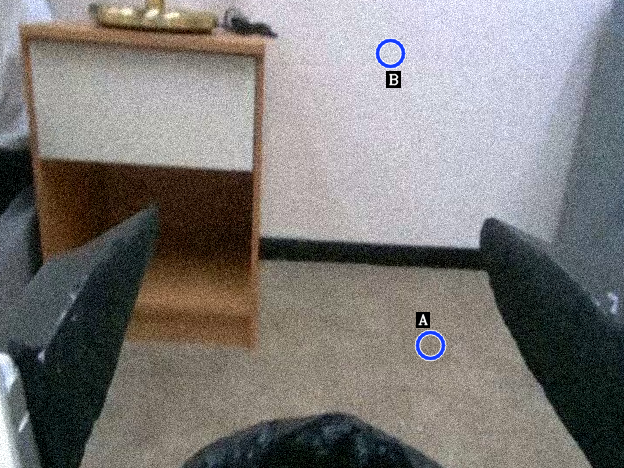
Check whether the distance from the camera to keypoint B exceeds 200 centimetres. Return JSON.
{"result": false}

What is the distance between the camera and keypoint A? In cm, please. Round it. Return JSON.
{"result_cm": 91}

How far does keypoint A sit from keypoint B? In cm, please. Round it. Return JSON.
{"result_cm": 52}

